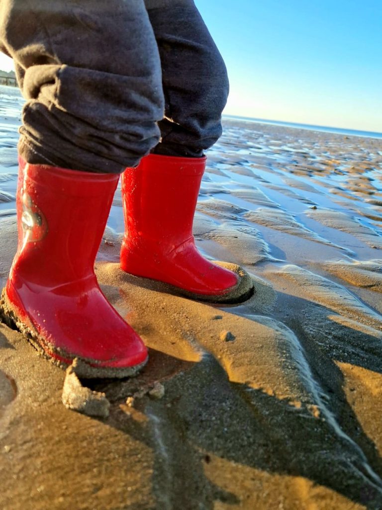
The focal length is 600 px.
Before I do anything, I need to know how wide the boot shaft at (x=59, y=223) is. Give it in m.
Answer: 0.119 m
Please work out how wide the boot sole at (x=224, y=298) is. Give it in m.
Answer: 0.053 m
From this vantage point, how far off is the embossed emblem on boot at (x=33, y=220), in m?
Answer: 0.604 m
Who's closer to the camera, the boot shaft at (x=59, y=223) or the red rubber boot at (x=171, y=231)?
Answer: the boot shaft
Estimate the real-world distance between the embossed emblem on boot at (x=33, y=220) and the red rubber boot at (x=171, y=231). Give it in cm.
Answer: 20.2 cm
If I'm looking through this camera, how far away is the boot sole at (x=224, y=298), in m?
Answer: 0.744 m
